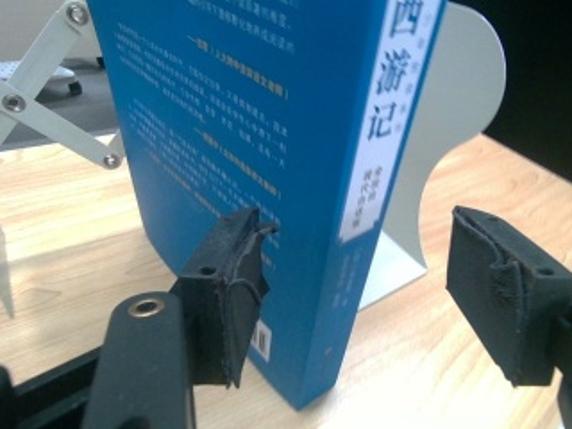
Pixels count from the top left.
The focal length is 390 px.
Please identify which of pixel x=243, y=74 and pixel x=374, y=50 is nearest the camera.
Pixel x=374, y=50.
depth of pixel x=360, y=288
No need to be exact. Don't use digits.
Sixteen centimetres.
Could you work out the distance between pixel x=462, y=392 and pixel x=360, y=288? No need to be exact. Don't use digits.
Twelve centimetres.
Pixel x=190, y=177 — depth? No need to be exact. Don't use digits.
Nineteen centimetres.
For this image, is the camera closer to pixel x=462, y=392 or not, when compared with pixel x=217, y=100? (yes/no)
No.
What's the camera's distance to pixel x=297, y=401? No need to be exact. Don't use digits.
Nineteen centimetres.
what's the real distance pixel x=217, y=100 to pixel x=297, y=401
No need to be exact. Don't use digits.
Fifteen centimetres.
